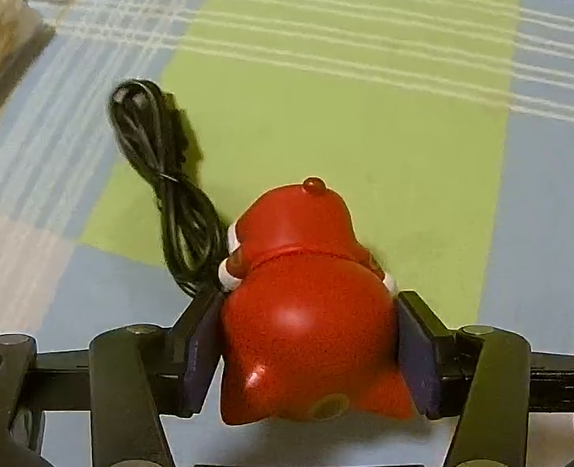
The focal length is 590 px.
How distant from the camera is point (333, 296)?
0.409 feet

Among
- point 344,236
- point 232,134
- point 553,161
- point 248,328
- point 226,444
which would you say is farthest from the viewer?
point 232,134

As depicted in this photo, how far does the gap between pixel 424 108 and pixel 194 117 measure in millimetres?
93

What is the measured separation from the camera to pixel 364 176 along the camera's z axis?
21.7cm

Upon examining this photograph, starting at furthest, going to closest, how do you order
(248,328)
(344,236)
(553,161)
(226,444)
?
(553,161), (226,444), (344,236), (248,328)

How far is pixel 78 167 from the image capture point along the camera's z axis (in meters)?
0.23

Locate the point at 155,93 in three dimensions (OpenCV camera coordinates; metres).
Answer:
(-0.050, -0.052, 0.215)

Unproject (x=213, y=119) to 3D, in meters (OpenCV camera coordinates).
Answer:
(-0.030, -0.046, 0.236)

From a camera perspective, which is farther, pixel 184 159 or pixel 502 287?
pixel 184 159

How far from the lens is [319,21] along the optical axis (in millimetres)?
251

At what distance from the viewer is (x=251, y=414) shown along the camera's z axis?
125mm

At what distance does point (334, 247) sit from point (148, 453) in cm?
8.6

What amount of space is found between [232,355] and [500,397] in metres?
0.07

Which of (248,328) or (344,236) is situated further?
(344,236)

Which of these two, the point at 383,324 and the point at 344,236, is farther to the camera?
the point at 344,236

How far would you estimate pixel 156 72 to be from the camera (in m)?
0.25

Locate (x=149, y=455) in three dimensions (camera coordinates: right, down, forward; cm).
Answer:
(-1.6, 2.7, 6.6)

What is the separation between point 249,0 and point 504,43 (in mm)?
120

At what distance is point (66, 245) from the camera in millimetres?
219

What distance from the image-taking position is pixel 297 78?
239mm

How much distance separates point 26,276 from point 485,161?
0.597 feet

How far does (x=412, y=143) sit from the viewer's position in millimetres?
220

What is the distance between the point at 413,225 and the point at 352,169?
0.03 metres
